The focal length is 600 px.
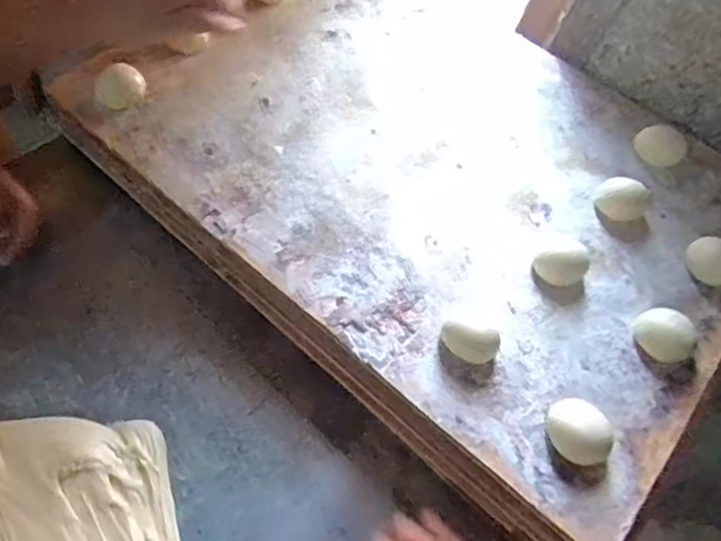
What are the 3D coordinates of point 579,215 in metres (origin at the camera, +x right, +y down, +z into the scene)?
(0.195, -0.050, 0.570)

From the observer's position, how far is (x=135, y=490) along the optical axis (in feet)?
1.383

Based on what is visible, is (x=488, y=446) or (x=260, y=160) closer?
(x=488, y=446)

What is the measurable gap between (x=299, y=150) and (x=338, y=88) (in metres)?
0.094

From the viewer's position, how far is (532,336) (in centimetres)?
50.0

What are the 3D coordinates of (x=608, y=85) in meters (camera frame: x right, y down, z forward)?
(0.269, -0.203, 0.692)

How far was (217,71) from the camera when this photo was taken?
59.3 cm

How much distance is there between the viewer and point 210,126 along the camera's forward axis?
558 millimetres

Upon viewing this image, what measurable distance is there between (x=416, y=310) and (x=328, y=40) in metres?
0.331

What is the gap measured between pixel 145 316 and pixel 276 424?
0.504 feet

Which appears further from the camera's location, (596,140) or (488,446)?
(596,140)

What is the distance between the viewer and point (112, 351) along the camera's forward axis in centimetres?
49.9

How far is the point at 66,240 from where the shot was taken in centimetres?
55.4

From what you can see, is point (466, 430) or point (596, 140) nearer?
point (466, 430)

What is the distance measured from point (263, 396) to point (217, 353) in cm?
5.5

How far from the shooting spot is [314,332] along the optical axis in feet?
1.583

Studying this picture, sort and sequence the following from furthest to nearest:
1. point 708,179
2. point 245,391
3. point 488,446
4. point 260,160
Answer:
point 708,179
point 260,160
point 245,391
point 488,446

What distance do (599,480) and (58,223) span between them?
515 mm

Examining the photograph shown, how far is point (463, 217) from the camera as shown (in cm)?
55.1

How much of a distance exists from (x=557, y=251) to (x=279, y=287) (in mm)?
241

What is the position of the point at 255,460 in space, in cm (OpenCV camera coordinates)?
(-8.3, 14.8, 46.8)

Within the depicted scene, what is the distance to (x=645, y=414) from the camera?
48.5cm

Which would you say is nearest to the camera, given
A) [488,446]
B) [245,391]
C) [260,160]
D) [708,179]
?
[488,446]
